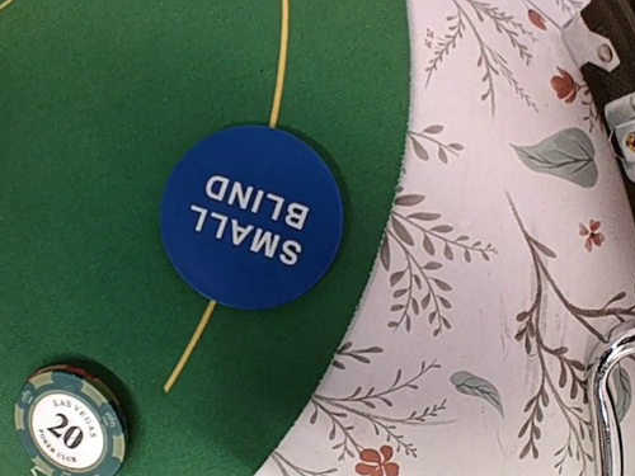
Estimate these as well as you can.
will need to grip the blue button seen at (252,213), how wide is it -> about 4.8 cm
